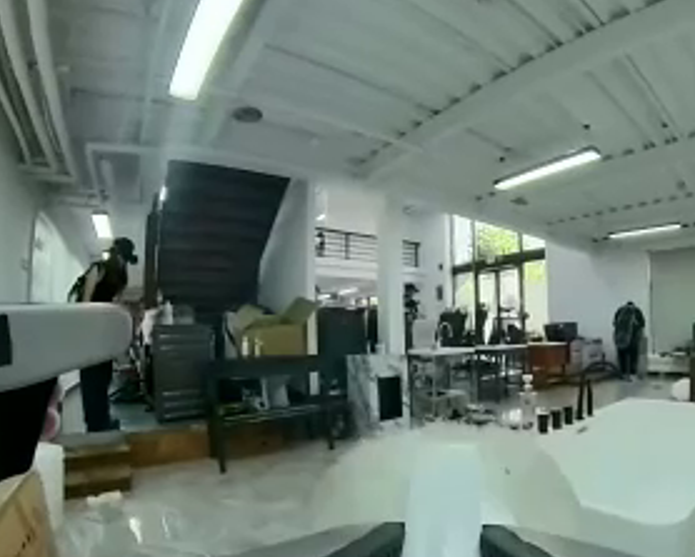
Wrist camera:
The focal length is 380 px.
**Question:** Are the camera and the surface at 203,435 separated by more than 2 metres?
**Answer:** yes

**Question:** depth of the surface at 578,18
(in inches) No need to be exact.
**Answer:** 74 inches

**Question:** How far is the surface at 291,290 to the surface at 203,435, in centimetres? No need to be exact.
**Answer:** 188 centimetres

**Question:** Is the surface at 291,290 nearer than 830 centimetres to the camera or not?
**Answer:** yes

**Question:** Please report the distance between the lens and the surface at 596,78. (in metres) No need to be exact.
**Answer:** 2.36 metres

